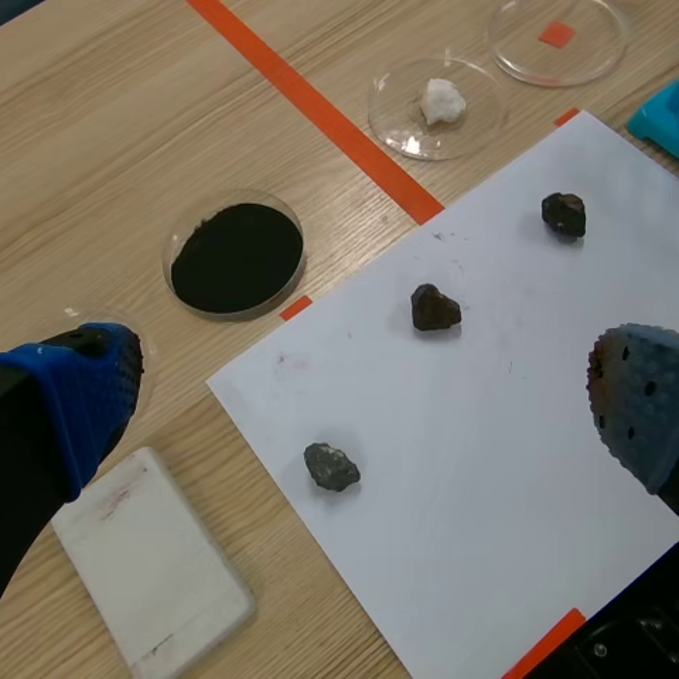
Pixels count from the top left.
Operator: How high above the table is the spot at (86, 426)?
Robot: Its height is 205 mm.
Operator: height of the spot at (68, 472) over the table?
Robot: It's 204 mm up.
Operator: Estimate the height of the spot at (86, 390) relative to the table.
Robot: It's 208 mm up.
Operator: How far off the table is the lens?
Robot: It's 291 mm up.
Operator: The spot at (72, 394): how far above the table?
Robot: Its height is 212 mm.
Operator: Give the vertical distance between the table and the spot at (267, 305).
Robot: Its height is 0 mm.
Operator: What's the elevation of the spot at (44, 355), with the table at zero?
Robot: Its height is 218 mm.
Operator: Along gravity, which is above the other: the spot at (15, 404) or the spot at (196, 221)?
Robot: The spot at (15, 404) is higher.
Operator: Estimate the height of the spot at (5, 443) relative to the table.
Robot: Its height is 221 mm.
